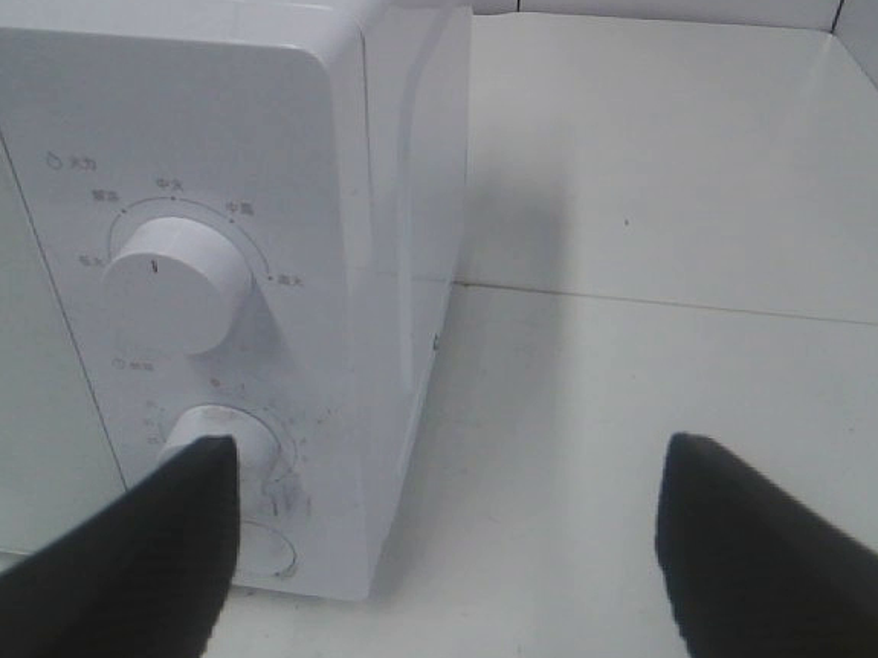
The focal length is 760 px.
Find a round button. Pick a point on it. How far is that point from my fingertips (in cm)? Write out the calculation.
Where the fingertips would meet: pixel (452, 488), depth ≈ 12.0 cm
Round button: pixel (179, 281), depth ≈ 20.8 cm
Forward = object depth - fingertip depth = 20.8 - 12.0 = 8.8 cm
Right of the fingertips ≈ -7.4 cm
Down from the fingertips ≈ -3.4 cm
Total distance = sqrt(forward^2 + right^2 + down^2) = sqrt(8.8^2 + (-7.4)^2 + (-3.4)^2) = 12.0 cm
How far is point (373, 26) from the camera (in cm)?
22.6
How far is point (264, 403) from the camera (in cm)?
25.6
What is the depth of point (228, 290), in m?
0.213
